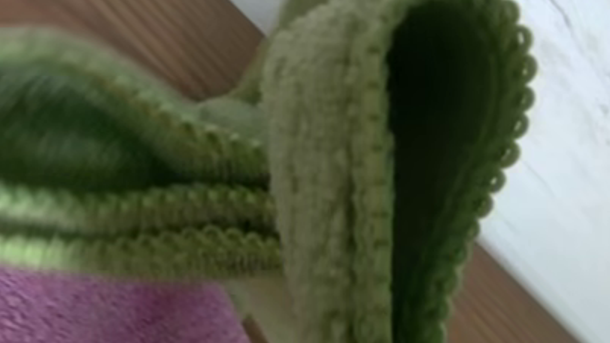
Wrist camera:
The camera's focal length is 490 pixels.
- proximity winner the spot at x=600, y=243 vs the spot at x=0, y=29: The spot at x=0, y=29
- camera depth of the spot at x=513, y=220: 398 mm
- the spot at x=518, y=204 z-depth: 382 mm
- point-to-point distance the spot at x=600, y=243–the spot at x=534, y=17: 215 mm
